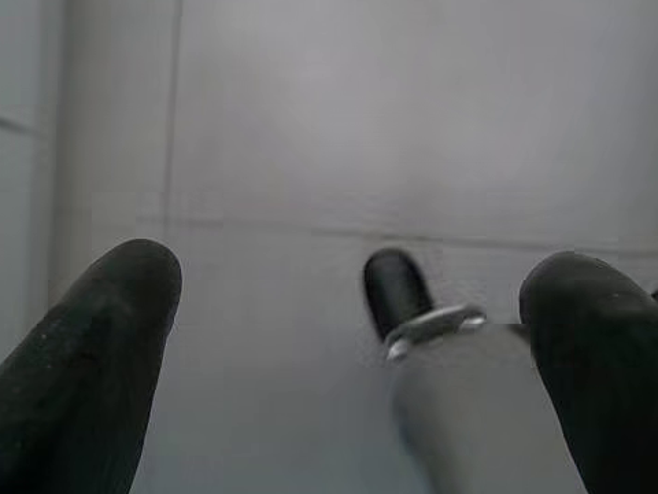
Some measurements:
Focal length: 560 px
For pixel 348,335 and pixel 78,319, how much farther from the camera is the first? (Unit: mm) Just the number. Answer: 567
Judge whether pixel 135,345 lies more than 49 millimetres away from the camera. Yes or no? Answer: yes
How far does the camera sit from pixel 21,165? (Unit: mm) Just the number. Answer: 508
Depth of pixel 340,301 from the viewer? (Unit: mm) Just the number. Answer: 640
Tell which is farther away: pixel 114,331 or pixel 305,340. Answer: pixel 305,340
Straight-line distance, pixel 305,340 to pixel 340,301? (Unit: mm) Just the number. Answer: 62
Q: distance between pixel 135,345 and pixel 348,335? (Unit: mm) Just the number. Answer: 572
